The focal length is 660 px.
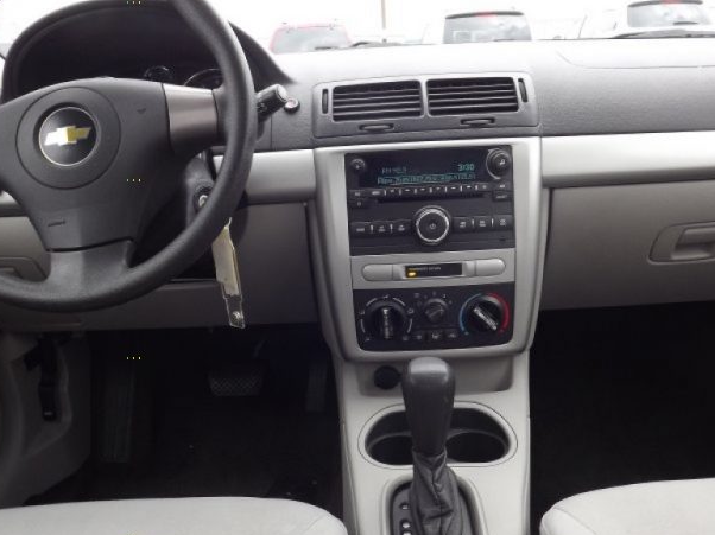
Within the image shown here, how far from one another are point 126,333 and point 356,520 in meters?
1.00

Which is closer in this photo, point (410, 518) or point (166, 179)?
point (166, 179)

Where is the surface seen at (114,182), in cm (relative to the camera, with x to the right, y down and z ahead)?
(-34, -12, 93)

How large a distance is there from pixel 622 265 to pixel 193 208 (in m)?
0.93

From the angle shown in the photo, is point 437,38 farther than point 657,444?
No

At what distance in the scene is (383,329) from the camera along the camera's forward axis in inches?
50.4

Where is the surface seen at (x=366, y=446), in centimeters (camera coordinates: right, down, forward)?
(2, 37, 133)

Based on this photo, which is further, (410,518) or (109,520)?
(410,518)

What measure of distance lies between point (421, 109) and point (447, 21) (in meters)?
0.51

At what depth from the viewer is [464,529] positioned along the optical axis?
1.16 m

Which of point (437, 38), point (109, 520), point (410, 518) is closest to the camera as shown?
point (109, 520)

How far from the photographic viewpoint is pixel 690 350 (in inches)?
78.3

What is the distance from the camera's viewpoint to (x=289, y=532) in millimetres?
908

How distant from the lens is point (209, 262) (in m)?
1.32

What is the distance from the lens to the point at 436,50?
53.8 inches

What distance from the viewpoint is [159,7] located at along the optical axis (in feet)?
3.83

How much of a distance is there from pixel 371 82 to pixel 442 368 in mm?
564

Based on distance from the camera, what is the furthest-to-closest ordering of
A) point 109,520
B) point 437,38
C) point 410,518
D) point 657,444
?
point 657,444
point 437,38
point 410,518
point 109,520

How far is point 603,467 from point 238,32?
4.62 feet

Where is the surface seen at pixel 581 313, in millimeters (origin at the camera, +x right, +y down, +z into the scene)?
(683, 142, 2000)

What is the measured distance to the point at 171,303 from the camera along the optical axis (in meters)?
1.50

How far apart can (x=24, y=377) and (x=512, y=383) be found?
124cm

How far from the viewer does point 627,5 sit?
1.70 metres
